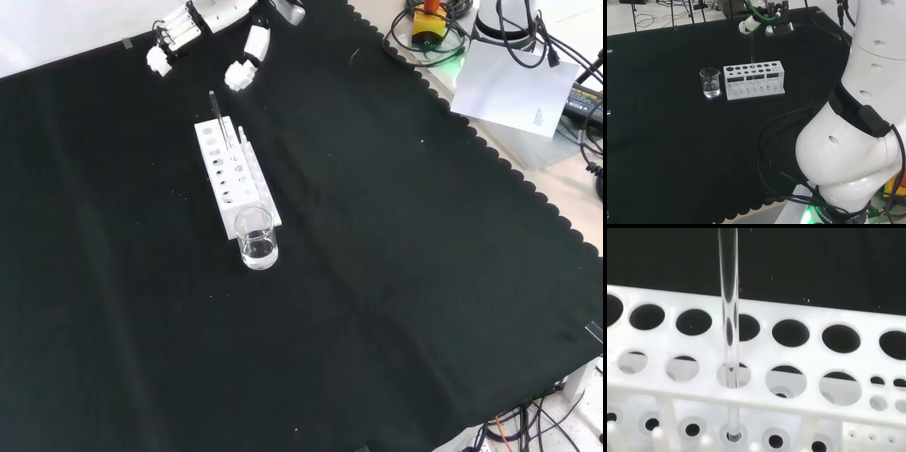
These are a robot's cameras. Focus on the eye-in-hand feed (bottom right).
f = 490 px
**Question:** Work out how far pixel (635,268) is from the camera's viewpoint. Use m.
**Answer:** 0.425 m

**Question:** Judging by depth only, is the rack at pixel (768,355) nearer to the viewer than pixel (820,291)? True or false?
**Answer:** true

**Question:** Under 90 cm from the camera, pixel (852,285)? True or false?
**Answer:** true

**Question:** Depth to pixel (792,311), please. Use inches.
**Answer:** 11.6 in

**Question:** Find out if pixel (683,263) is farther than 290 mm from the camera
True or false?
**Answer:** true

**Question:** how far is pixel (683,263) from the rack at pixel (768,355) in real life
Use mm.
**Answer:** 185 mm

